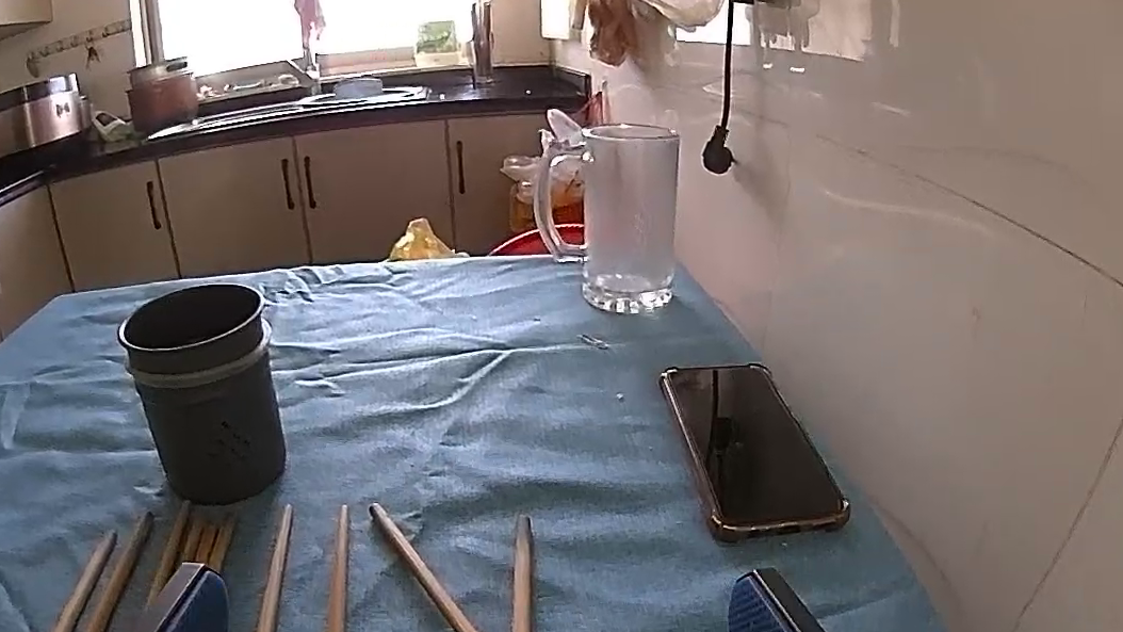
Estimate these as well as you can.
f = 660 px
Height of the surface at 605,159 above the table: 126 mm
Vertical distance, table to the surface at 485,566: 0 mm
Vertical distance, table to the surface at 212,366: 84 mm
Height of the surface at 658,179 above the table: 113 mm
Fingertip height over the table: 127 mm
